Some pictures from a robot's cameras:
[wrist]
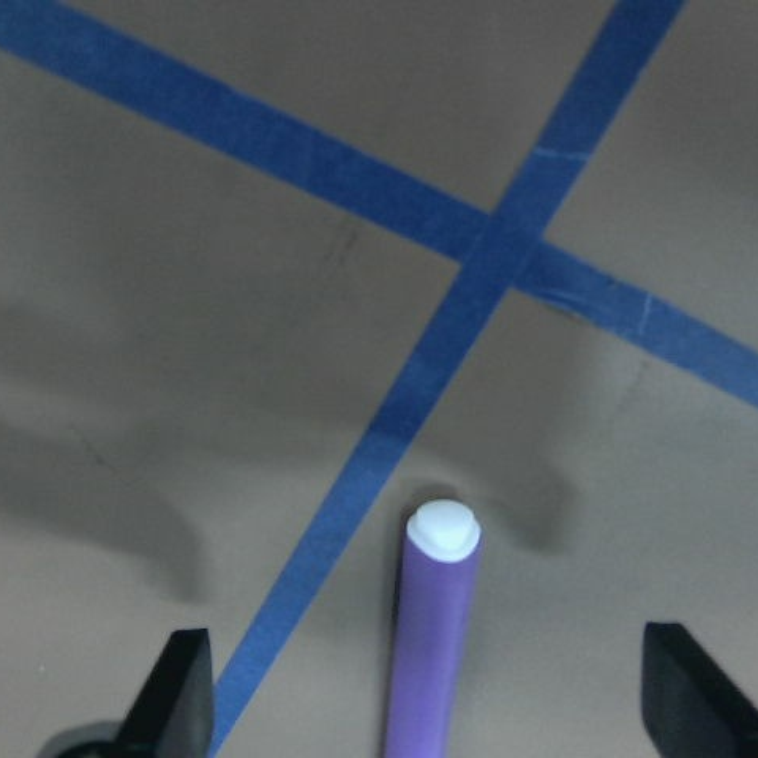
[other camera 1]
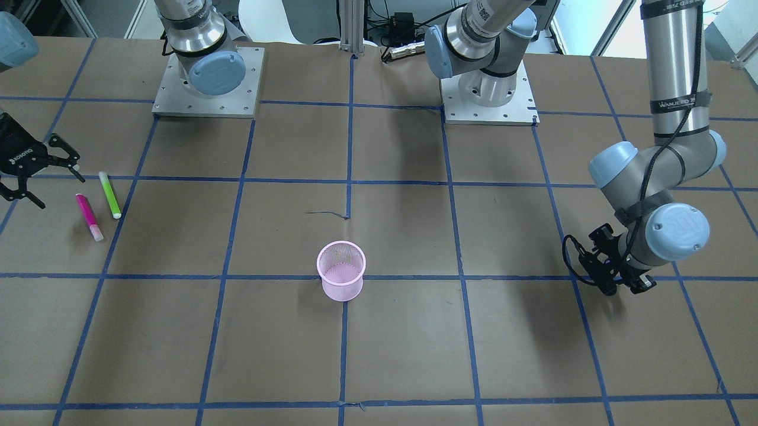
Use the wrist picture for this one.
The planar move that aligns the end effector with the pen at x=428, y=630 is one millimetre to the right and three millimetres up.
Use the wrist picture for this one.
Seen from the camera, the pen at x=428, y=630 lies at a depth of one hundred sixty-one millimetres.
